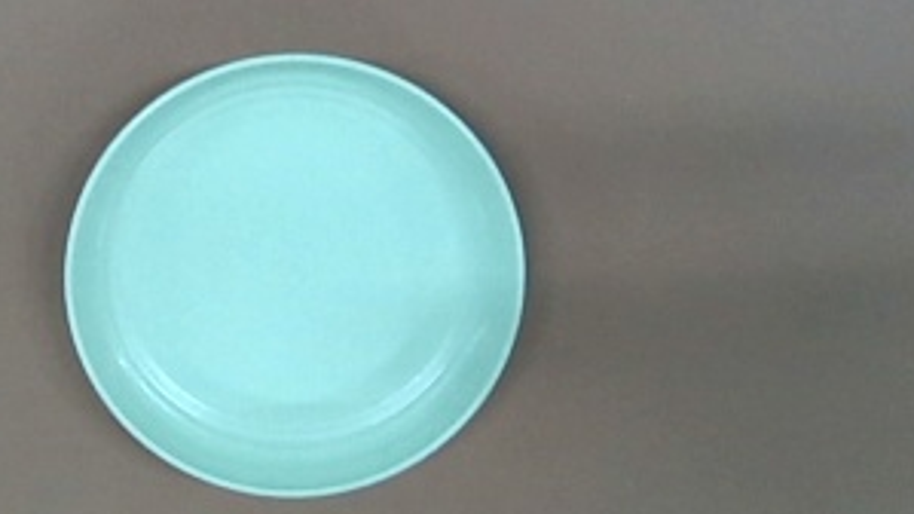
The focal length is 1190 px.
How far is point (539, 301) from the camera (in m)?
0.542
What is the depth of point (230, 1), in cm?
51.3
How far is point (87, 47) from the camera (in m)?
0.515
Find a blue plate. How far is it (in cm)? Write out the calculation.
Position in the image: (294, 243)
Edges: (65, 275), (524, 275)
Size in the image = 524 - 65 = 459 px
Physical size: about 19.9 cm
Distance = focal length * physical size / size in the image = 1190 * 19.9 / 459 = 51.6 cm
